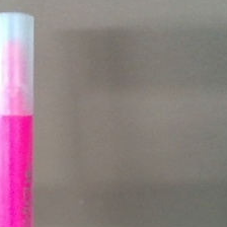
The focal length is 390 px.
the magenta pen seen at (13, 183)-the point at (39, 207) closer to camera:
The magenta pen seen at (13, 183)
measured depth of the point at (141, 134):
220mm
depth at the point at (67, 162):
222mm
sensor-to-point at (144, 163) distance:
226mm
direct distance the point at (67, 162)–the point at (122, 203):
41mm
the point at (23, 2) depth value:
195mm
